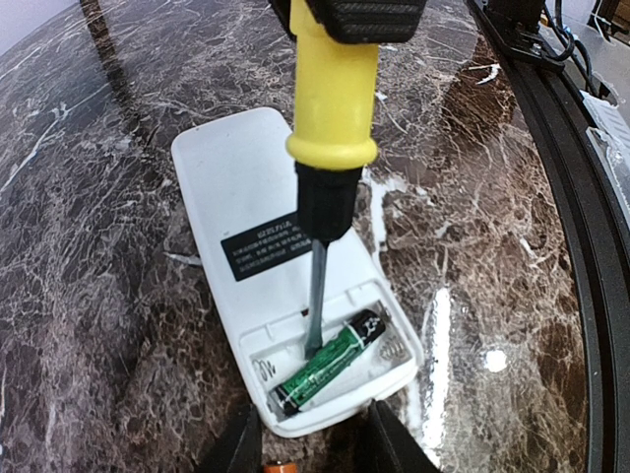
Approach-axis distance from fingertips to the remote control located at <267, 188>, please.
2.3 inches
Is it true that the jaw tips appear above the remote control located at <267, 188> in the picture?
no
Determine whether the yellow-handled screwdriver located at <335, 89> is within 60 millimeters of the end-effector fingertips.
no
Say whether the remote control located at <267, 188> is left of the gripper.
yes
